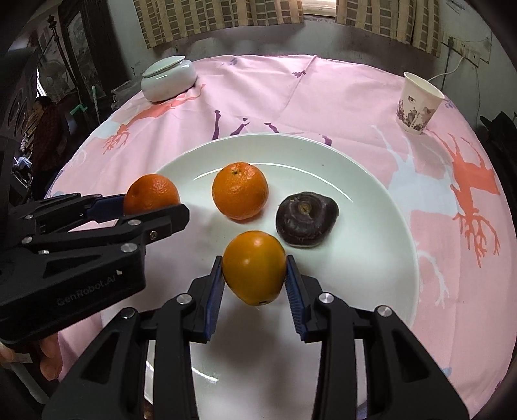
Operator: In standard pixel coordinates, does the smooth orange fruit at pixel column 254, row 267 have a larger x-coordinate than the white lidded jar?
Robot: Yes
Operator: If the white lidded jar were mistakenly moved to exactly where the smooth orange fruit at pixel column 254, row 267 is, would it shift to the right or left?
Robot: Right
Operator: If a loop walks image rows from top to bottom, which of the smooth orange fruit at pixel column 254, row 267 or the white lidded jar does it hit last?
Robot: The smooth orange fruit
